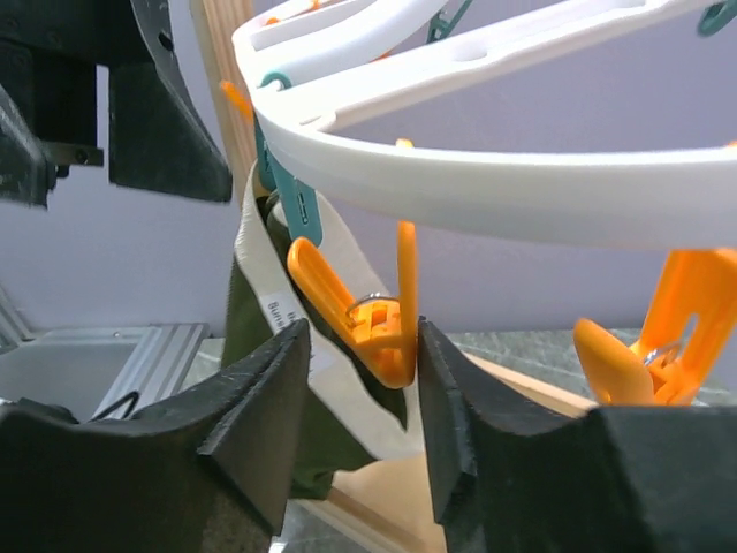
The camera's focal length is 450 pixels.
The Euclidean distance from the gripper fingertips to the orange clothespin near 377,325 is 2 centimeters.
